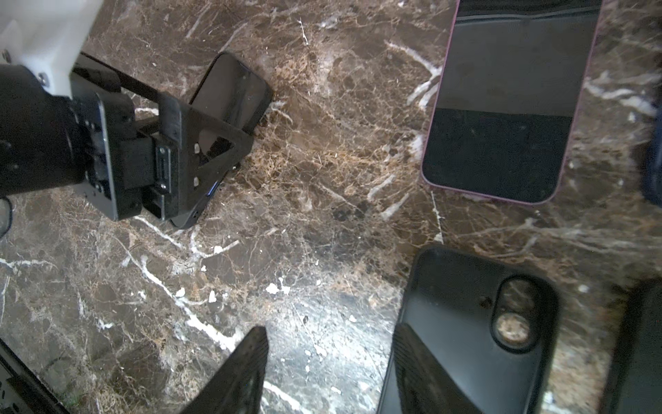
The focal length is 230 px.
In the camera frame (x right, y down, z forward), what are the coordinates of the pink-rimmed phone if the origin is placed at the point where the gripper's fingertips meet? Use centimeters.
10.5, -10.4, 4.0
